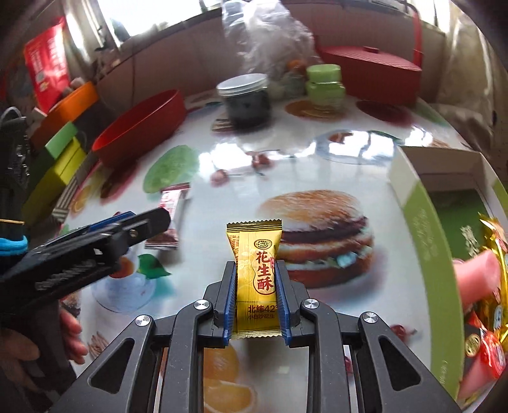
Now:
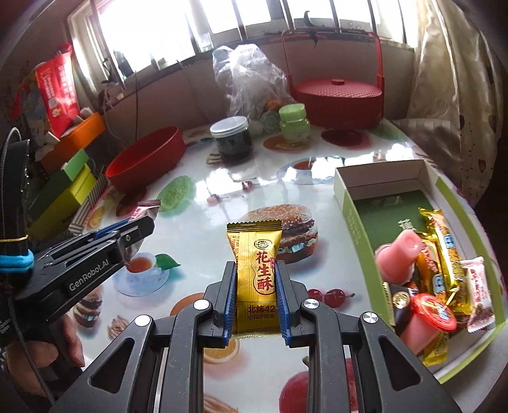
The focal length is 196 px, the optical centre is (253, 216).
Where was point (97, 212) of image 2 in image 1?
[83, 193]
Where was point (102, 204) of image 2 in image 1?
[89, 182]
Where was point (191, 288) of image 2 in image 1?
hidden
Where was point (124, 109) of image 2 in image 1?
[119, 76]
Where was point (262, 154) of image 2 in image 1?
[283, 120]
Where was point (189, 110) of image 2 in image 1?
[192, 73]
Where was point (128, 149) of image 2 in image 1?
[121, 118]
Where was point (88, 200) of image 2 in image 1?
[75, 179]
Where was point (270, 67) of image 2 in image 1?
[294, 24]
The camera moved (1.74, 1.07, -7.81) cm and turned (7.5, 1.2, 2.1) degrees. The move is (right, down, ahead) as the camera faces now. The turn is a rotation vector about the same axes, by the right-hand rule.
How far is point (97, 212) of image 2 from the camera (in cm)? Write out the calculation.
In image 1: (83, 193)
Lens distortion: too large to triangulate
Estimated depth ≈ 36.1 cm
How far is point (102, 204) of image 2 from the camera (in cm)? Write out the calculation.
In image 1: (89, 182)
Lens distortion: too large to triangulate
Estimated depth ≈ 38.1 cm
